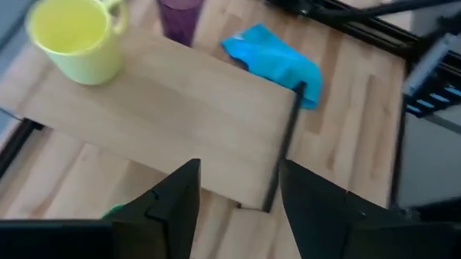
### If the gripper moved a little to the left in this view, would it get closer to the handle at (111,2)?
Yes.

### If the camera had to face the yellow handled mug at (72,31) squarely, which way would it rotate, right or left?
Left.

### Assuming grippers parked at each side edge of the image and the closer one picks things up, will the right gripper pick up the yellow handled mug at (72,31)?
No.

